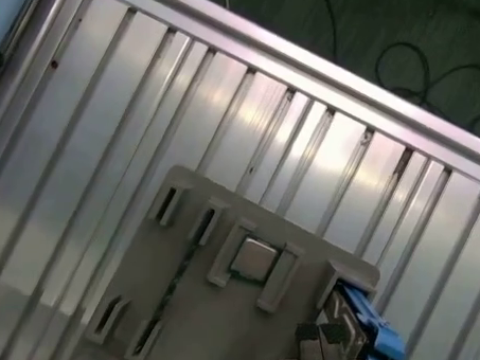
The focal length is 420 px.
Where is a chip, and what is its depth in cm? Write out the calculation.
Position in the image: (253, 257)
Opposite edges: (245, 277), (264, 242)
Apparent size = sqrt((264 - 245)^2 + (277 - 242)^2) = 40 px
Physical size ≈ 3.4 cm
Depth = focal length * physical size / apparent size = 420 * 3.4 / 40 = 35.7 cm
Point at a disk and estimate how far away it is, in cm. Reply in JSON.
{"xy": [373, 329], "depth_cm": 22.9}
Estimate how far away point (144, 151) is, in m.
0.374
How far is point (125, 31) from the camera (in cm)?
37.8
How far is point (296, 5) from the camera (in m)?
1.228
